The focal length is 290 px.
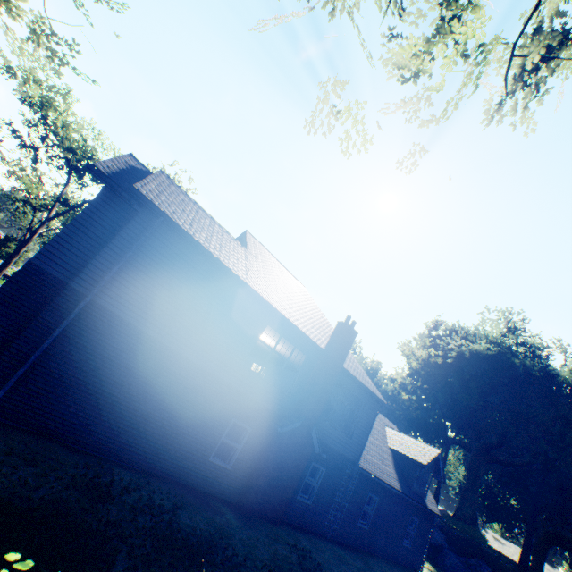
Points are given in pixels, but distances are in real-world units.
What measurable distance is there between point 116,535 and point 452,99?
9620 mm

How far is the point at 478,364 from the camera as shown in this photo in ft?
119

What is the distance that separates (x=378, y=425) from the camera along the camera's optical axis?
21484mm

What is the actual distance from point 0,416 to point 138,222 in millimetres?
6238

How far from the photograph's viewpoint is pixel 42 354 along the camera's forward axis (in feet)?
25.5

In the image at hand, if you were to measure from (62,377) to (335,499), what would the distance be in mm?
13155

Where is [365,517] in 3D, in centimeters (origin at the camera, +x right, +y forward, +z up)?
(432, 1561, -1266)

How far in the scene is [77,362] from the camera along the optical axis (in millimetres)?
8219

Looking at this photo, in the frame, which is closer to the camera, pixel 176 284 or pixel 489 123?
pixel 489 123

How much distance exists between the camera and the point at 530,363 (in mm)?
35688

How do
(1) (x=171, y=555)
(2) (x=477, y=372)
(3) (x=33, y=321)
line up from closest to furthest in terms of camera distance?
1. (1) (x=171, y=555)
2. (3) (x=33, y=321)
3. (2) (x=477, y=372)

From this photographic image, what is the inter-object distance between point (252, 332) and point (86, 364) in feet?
18.1

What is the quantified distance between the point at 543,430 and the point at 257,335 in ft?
134

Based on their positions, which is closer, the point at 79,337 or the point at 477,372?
the point at 79,337

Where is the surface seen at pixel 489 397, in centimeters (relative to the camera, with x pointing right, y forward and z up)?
(2635, 3706, -1442)

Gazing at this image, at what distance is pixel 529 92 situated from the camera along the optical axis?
16.1 ft

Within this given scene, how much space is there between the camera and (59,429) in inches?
313

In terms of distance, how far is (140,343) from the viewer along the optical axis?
918 centimetres

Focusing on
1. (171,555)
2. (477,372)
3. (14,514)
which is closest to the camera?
(14,514)

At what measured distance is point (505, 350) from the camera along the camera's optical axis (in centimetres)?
3794

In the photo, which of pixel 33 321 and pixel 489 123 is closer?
pixel 489 123

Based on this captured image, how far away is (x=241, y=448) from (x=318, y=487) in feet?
16.5

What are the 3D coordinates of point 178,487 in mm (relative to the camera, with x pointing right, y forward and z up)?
(-3489, 9266, -6529)
